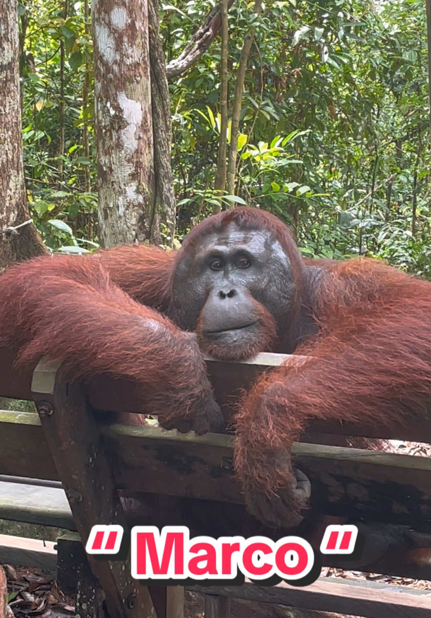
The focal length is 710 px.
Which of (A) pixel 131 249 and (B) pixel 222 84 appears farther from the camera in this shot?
(B) pixel 222 84

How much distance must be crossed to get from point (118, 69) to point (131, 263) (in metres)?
1.14

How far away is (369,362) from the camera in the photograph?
4.74 feet

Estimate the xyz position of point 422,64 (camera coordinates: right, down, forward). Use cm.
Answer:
(168, -199, 581)

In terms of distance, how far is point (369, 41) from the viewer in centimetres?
563

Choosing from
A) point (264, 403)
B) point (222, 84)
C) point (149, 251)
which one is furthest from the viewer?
point (222, 84)

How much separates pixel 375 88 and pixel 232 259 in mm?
4511

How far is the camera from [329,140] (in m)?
6.32

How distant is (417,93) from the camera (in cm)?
614

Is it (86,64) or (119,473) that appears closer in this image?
(119,473)

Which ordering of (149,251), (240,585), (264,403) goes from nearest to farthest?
(264,403) < (240,585) < (149,251)

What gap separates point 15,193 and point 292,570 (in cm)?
199

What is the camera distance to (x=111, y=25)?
10.4 ft

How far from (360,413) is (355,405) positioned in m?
0.02

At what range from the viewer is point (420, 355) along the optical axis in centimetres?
149

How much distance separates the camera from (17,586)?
2.98 metres

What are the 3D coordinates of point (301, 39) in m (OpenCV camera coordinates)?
(0.61, -1.92, 5.07)

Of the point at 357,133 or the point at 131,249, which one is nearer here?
the point at 131,249

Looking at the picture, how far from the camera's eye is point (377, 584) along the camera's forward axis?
2480 millimetres

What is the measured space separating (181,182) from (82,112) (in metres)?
0.94

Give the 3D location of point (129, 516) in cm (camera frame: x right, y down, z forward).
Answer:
(-22, 54, 186)

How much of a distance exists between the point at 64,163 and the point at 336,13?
2.29m

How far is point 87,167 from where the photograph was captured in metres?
5.31
